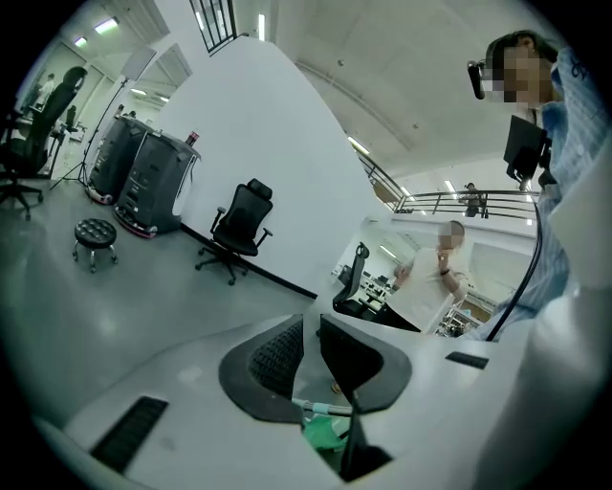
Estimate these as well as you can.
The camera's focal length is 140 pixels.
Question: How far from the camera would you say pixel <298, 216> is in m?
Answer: 2.10m

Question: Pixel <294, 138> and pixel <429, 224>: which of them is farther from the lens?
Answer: pixel <429, 224>

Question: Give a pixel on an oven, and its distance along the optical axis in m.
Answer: This photo doesn't show any oven.

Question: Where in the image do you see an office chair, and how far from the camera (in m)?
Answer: <240, 231>, 1.77m

